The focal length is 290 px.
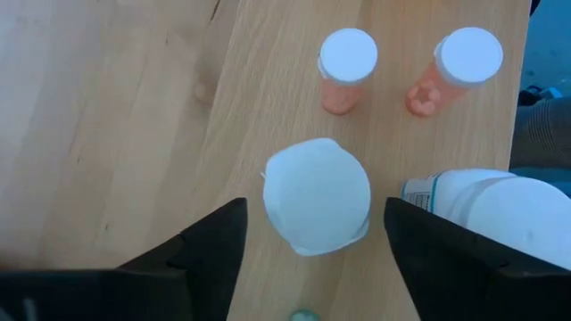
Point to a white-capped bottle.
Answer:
(317,205)

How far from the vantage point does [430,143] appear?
0.19m

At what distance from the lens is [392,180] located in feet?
0.61

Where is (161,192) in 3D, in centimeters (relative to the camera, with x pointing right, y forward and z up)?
(-10.7, 24.3, -2.4)

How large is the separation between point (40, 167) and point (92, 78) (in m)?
0.09

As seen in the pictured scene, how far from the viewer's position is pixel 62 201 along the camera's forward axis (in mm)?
250

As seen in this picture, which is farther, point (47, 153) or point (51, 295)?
point (47, 153)

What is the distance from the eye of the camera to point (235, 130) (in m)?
0.20

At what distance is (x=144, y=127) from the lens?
253 mm

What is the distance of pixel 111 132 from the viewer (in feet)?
0.84

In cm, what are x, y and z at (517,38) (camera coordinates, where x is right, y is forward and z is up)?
(15.1, 18.8, 8.2)

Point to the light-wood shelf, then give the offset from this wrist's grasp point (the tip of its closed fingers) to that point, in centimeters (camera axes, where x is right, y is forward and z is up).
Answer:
[134, 134], offset (-14.5, 14.3, 4.5)

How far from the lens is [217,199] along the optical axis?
0.19 metres

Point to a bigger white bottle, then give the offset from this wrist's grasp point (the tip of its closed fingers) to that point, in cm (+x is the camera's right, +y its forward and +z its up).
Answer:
(500, 214), offset (6.0, -1.5, 0.2)

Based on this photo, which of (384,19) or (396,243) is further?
(384,19)

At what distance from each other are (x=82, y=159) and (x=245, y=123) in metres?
0.17

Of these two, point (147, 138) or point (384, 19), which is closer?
point (384, 19)

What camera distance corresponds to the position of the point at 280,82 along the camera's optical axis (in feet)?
0.66

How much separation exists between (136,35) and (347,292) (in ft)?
0.92

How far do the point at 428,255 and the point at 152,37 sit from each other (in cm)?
28.6
